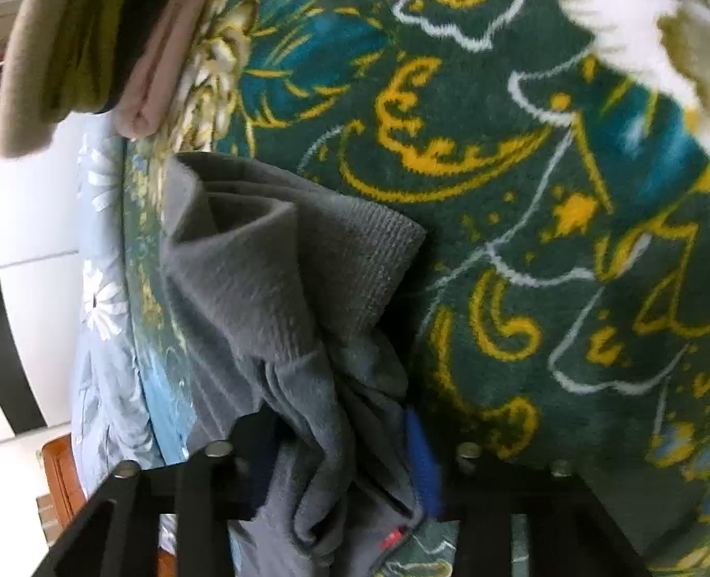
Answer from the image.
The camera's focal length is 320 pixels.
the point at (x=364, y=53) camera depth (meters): 0.11
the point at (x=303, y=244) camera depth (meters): 0.11
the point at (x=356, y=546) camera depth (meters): 0.13
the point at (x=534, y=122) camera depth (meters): 0.07
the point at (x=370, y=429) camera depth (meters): 0.11
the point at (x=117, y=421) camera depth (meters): 0.61
